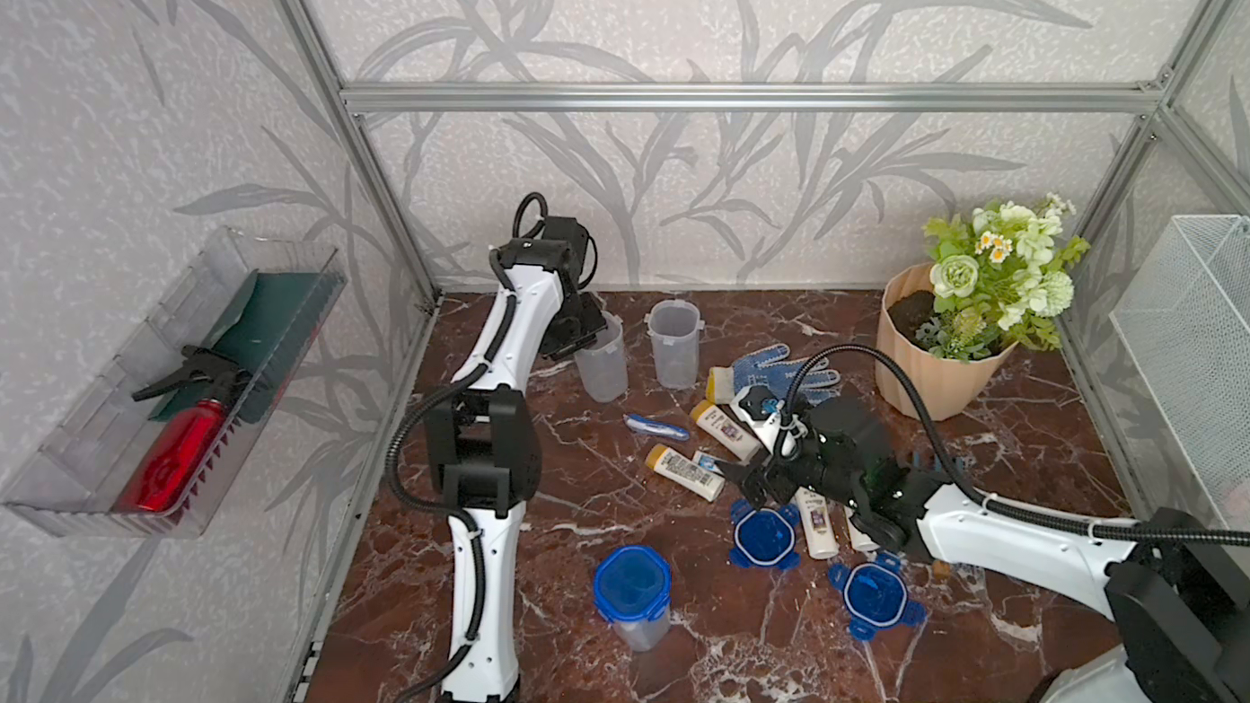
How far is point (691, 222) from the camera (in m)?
1.163
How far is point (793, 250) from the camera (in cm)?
121.6
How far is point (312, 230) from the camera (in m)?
0.936
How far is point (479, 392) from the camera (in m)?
0.636
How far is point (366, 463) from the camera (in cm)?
106.1
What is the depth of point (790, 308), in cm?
121.2
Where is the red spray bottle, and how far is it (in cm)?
(211, 378), 66.1 cm
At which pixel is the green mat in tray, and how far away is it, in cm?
(270, 318), 77.7 cm
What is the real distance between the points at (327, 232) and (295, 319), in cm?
33.4
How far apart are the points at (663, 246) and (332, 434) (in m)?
0.609
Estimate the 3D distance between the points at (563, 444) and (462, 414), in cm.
38.0
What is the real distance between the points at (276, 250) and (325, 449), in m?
0.292
